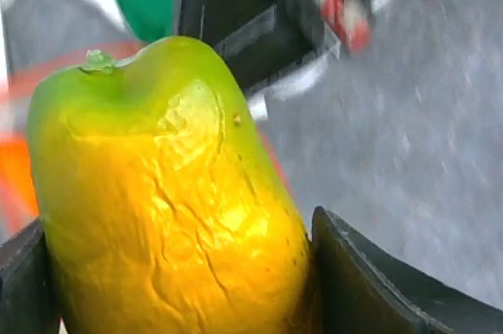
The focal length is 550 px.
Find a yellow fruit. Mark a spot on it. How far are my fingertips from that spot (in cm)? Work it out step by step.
Where the fingertips would meet: pixel (192, 225), depth ≈ 14.9 cm
Yellow fruit: pixel (183, 270), depth ≈ 10.6 cm
Forward = object depth - fingertip depth = 10.6 - 14.9 = -4.3 cm
Right of the fingertips ≈ -0.1 cm
Down from the fingertips ≈ 0.3 cm
Straight-line distance = √(forward² + right² + down²) = √((-4.3)² + (-0.1)² + 0.3²) = 4.3 cm
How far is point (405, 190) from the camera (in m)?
0.470
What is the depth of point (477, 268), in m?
0.449
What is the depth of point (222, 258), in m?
0.108
